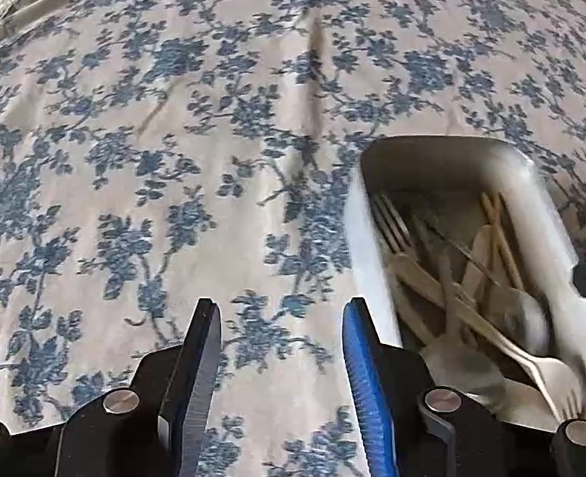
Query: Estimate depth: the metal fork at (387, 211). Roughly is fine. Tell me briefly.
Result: 11 inches.
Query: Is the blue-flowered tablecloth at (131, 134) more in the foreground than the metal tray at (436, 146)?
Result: No.
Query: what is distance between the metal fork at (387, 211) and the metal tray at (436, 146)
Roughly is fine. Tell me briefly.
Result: About 2 inches apart.
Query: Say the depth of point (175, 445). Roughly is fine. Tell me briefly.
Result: About 3 inches from the camera.
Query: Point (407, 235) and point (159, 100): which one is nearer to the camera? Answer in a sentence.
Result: The nearer one is point (407, 235).
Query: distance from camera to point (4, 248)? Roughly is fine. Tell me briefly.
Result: About 10 inches.
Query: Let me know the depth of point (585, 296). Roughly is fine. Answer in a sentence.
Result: Point (585, 296) sits about 7 inches away.
